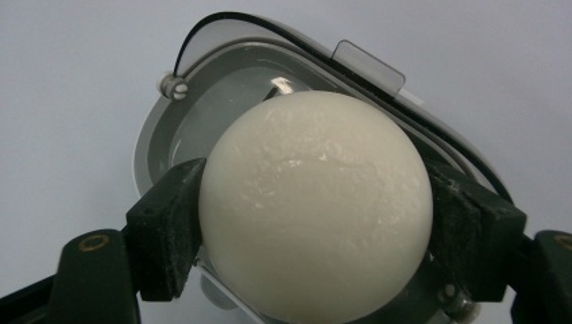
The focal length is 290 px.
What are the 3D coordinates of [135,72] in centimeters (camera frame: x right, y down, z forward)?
(-8.9, -5.3, 17.2)

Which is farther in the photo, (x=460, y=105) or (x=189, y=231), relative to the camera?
(x=460, y=105)

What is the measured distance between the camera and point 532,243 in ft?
0.205

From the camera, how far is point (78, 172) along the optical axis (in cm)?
16.4

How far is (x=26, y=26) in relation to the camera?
191mm

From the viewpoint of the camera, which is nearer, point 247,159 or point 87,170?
point 247,159

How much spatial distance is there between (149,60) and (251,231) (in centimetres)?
14.6

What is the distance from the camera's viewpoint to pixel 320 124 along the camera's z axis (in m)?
0.076

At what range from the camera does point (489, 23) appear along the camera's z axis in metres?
0.151

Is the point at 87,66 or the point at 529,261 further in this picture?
the point at 87,66

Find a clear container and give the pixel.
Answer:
(167,127)

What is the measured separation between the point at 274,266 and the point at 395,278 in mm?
30

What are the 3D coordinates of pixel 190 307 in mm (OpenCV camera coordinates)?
(-46, 70, 141)

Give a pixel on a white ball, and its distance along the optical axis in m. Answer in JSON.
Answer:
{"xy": [315, 203], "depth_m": 0.071}

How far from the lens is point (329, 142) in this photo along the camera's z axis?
7.4 centimetres

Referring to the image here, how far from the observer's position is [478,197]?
7.1cm

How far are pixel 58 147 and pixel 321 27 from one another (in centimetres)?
16.6

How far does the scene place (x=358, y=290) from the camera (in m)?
0.071

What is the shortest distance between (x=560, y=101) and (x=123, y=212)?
0.225 metres
